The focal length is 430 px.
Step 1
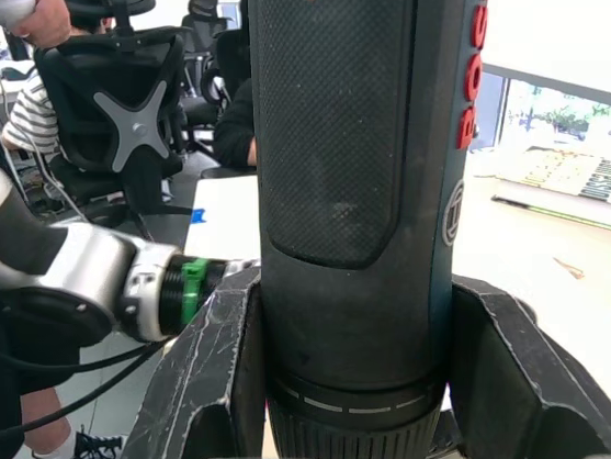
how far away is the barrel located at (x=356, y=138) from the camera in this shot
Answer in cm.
6.0 centimetres
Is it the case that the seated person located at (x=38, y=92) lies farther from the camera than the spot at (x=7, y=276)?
yes
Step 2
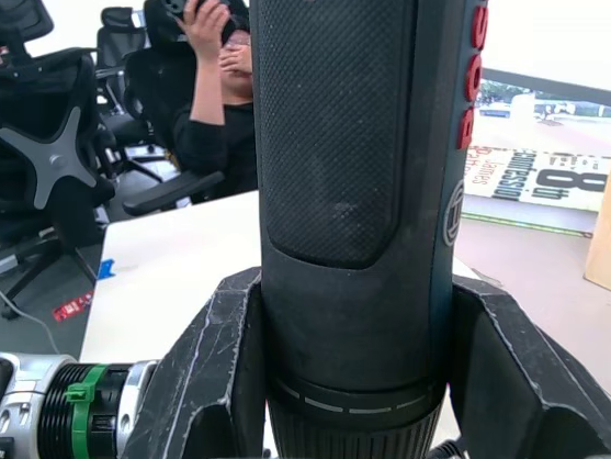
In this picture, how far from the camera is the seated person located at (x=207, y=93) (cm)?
96.1 centimetres
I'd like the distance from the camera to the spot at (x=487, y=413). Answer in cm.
6.8 centimetres
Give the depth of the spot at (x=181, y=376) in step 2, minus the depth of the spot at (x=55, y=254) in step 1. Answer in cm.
-22.3 centimetres
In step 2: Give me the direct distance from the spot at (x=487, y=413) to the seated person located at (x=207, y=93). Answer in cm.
98.1 centimetres
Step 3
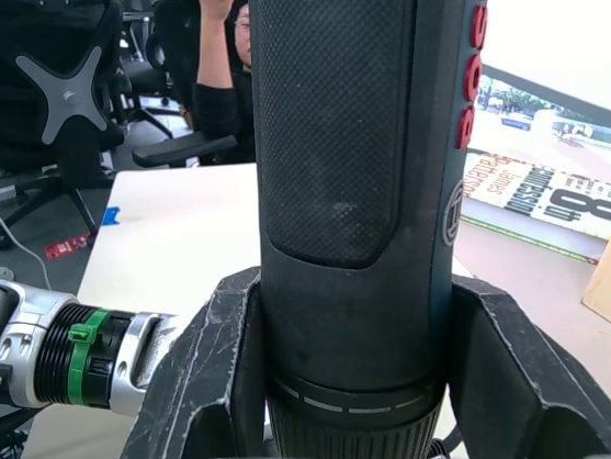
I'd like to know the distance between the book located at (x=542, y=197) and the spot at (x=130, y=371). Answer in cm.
49.5 centimetres
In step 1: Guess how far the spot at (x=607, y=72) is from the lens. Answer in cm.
88.7 centimetres
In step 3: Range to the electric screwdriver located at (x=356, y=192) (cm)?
6.2 centimetres
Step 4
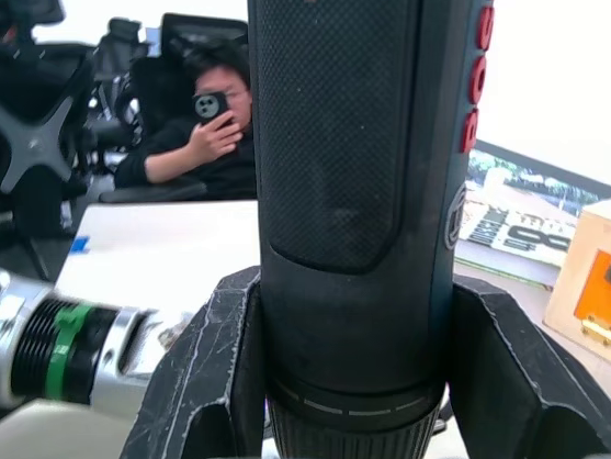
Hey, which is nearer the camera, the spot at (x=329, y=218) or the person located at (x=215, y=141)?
the spot at (x=329, y=218)
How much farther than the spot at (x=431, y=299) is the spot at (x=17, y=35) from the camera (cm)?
100.2 centimetres
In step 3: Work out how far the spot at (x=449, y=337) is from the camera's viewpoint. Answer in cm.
8.1 centimetres
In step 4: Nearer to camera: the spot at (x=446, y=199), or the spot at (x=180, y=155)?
the spot at (x=446, y=199)
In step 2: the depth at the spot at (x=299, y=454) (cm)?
8.5 centimetres
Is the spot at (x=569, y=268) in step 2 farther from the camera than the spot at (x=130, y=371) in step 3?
yes
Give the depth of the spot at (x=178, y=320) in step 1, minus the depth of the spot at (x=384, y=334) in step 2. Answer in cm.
21.7 centimetres
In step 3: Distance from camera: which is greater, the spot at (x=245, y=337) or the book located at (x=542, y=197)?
the book located at (x=542, y=197)
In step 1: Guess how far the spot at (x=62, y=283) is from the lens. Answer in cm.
26.9 centimetres
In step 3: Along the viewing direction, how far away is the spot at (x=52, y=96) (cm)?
117.9 centimetres
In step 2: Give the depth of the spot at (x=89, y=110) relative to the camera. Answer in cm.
128.8 centimetres
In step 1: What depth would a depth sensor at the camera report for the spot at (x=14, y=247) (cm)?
27.2 centimetres
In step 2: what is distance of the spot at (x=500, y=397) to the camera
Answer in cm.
6.3 centimetres
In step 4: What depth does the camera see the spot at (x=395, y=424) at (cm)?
7.6 centimetres
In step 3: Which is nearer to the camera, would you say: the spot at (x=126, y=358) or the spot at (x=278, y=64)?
the spot at (x=278, y=64)
